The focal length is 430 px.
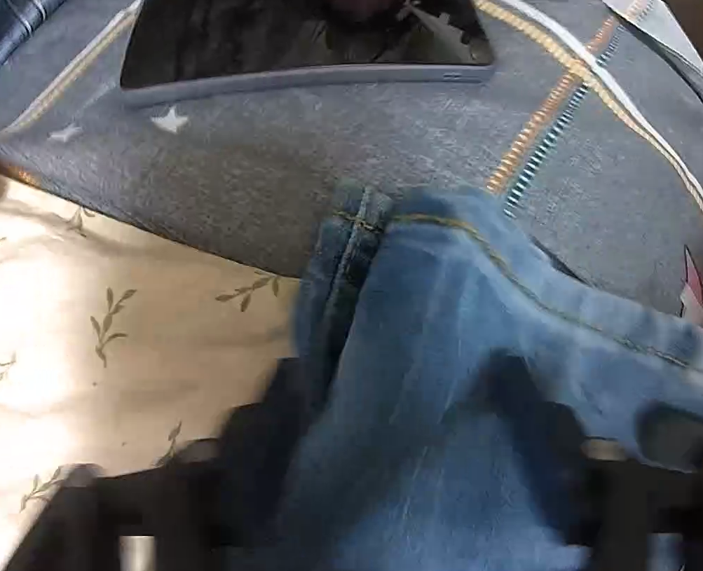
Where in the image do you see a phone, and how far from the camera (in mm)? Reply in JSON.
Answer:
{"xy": [311, 35], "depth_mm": 166}

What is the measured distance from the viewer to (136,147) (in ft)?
0.468

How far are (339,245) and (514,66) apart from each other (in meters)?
0.128

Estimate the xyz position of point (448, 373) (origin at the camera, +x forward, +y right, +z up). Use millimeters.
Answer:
(109, 25, -23)

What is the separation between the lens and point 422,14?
0.563 ft

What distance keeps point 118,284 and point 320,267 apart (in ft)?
0.230

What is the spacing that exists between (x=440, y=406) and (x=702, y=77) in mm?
305

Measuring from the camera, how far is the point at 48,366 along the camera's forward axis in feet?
0.408

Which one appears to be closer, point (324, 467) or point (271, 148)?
point (324, 467)

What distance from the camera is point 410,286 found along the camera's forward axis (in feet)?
0.392

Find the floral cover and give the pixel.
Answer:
[3,322]

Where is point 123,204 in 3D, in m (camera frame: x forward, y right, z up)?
(0.137, -0.082, 0.027)

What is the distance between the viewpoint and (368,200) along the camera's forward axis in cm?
14.2

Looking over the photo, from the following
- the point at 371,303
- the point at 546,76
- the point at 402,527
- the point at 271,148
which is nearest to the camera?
the point at 402,527

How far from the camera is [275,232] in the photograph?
0.462ft

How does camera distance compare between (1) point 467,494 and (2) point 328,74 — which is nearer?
(1) point 467,494

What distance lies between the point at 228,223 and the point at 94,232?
2.03 inches

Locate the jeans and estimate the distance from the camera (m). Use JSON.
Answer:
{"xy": [423, 427], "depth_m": 0.105}

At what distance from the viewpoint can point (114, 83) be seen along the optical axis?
0.506 ft

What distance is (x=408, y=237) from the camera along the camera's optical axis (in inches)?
4.89
